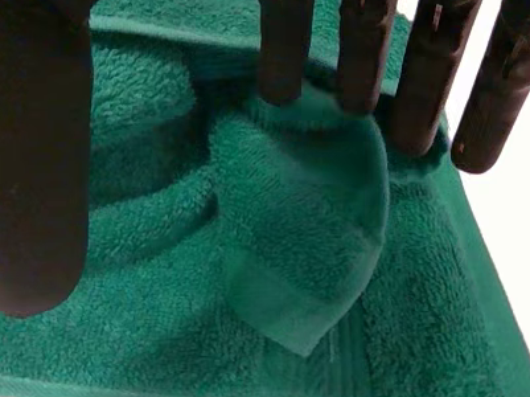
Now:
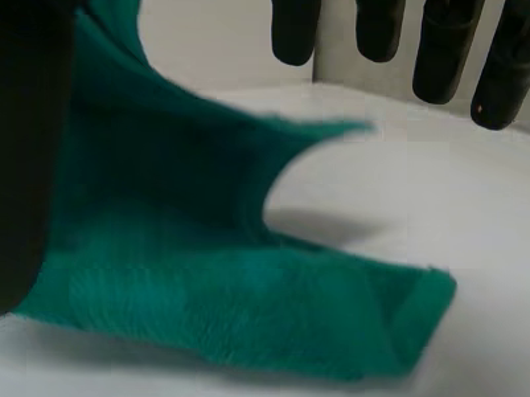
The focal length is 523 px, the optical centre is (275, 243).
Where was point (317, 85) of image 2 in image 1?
out of view
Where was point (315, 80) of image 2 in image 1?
out of view
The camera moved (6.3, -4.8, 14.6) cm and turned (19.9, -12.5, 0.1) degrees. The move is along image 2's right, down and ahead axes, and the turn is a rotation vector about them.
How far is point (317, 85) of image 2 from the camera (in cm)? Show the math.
In image 1: out of view, so can't triangulate
Depth ≈ 85.5 cm
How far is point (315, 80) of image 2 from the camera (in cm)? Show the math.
In image 1: out of view, so can't triangulate
Depth ≈ 88.3 cm
